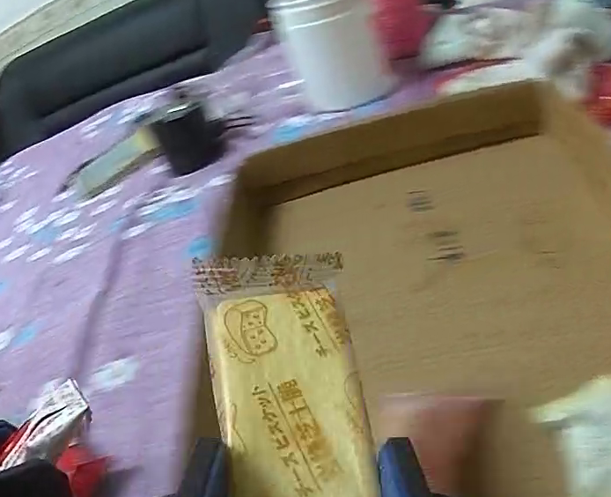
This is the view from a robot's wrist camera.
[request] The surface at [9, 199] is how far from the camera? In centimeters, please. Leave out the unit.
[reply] 62.5
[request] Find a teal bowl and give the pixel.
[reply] teal bowl not visible
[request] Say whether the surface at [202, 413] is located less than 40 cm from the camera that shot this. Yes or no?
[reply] yes
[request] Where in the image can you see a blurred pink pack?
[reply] [437, 433]
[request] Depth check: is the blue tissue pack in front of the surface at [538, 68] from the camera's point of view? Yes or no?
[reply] blue tissue pack not visible
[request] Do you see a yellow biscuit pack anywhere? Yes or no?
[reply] yes
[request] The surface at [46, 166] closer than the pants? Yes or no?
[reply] not in this picture
